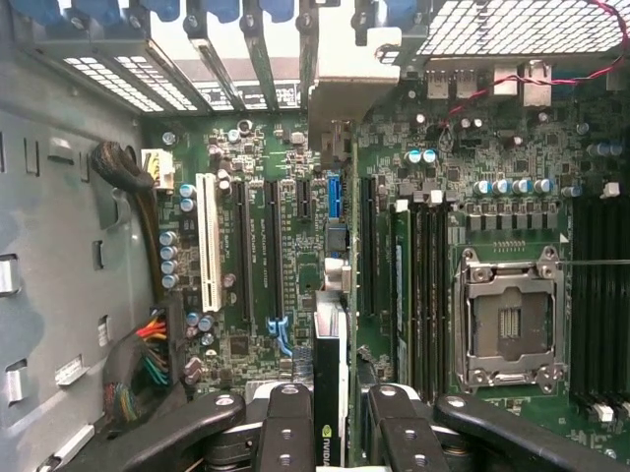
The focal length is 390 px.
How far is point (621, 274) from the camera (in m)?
0.260
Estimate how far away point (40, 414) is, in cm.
14.7
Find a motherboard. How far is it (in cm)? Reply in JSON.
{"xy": [472, 157], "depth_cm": 25.3}
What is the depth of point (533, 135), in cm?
25.4
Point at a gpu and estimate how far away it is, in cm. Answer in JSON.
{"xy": [332, 345], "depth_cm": 12.4}
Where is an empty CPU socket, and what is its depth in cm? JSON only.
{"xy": [507, 314], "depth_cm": 26.0}
